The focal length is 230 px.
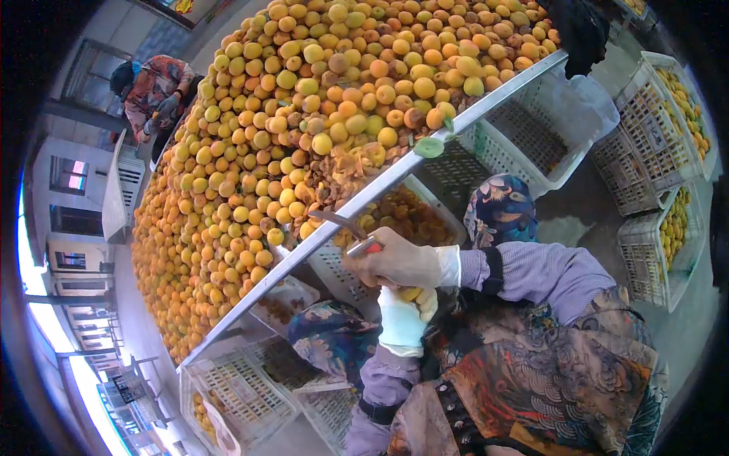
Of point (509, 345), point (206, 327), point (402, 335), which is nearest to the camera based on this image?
point (509, 345)

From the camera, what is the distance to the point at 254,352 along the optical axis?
0.777 meters

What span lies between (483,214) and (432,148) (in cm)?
13.4

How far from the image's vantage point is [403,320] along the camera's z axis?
1.019 feet

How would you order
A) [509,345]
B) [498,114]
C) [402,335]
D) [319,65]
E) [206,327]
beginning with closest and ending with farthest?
[509,345] < [402,335] < [319,65] < [206,327] < [498,114]

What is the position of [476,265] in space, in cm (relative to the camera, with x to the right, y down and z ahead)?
(12.5, 4.0, 26.7)

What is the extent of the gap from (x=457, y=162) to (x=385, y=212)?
1.093 feet

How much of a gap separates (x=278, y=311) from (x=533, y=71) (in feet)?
3.971

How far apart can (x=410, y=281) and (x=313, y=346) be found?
0.262 meters

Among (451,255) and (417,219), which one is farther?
(417,219)

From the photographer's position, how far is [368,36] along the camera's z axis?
14.87 inches

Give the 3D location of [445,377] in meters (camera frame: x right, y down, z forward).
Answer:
(0.101, 0.204, 0.275)

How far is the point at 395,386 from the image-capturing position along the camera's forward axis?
0.923ft

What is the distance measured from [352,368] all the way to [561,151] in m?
0.975

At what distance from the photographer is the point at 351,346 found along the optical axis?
0.411 m

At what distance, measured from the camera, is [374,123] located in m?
0.412

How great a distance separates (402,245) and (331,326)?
249mm

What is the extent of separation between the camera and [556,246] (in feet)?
0.783

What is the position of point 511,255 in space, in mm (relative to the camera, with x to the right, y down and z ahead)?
(175, 28, 260)

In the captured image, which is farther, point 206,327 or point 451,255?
point 206,327

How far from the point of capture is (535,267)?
23.9 cm

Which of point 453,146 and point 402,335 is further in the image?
point 453,146

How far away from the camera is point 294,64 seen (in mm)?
392
